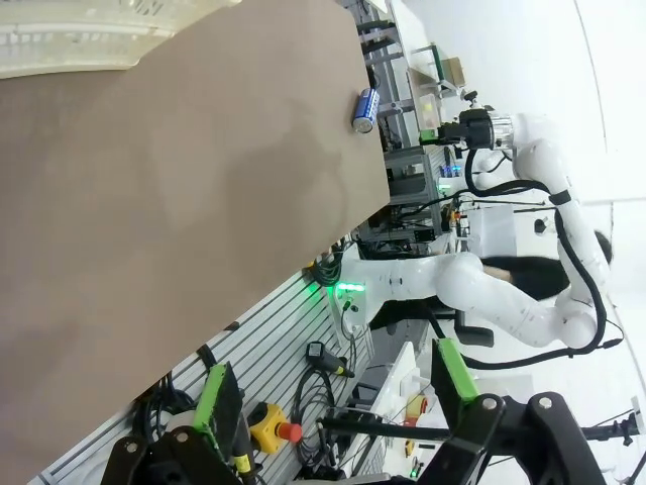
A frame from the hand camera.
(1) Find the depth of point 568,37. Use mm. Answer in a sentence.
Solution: I'd say 2868 mm.
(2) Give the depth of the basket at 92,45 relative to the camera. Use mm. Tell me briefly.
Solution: 243 mm or so.
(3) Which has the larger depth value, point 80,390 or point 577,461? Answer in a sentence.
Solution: Point 80,390 is further away.
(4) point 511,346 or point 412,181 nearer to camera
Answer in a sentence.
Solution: That would be point 412,181.
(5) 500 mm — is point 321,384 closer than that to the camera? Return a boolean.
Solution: false
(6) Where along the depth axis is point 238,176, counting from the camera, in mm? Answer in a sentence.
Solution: Point 238,176 sits about 507 mm away.
